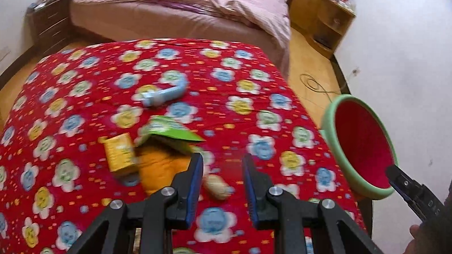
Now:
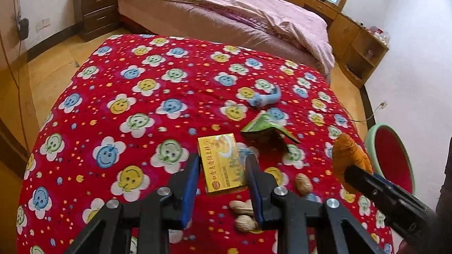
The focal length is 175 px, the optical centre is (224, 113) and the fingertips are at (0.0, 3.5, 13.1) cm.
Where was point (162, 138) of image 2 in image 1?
[59, 158]
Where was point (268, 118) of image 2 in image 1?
[154, 122]
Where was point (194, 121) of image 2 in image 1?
[86, 136]
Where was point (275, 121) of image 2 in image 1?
[174, 120]
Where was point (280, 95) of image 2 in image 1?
[187, 86]
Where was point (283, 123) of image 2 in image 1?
[185, 120]
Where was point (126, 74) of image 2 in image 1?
[44, 98]
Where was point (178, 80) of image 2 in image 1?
[82, 93]
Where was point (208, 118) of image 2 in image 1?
[97, 130]
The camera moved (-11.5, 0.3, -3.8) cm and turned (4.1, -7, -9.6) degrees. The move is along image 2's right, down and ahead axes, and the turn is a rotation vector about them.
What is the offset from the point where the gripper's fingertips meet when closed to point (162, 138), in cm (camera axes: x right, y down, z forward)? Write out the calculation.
In image 1: (59, 158)
Lens distortion: too large to triangulate
Estimated depth ≈ 19.2 cm
Right of the camera ≈ -7.2 cm
Down from the camera ≈ 2.8 cm
From the fingertips = (right, down, depth) − fingertips = (-7.2, 2.8, 19.2) − (0.0, 3.5, 13.1) = (-7.2, -0.7, 6.1) cm
Between the fingers? no
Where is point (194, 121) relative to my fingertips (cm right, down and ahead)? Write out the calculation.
In image 1: (86, 136)
Lens distortion: too large to triangulate
Estimated depth ≈ 22.1 cm
Right of the camera = (x − centre x) × depth ÷ focal length = (194 − 224) × 22.1 ÷ 175 = -3.8 cm
Down from the camera = (y − centre y) × depth ÷ focal length = (121 − 113) × 22.1 ÷ 175 = 1.0 cm
From the fingertips = (right, down, depth) − fingertips = (-3.8, 1.0, 22.1) − (0.0, 3.5, 13.1) = (-3.8, -2.5, 9.0) cm
Between the fingers? no
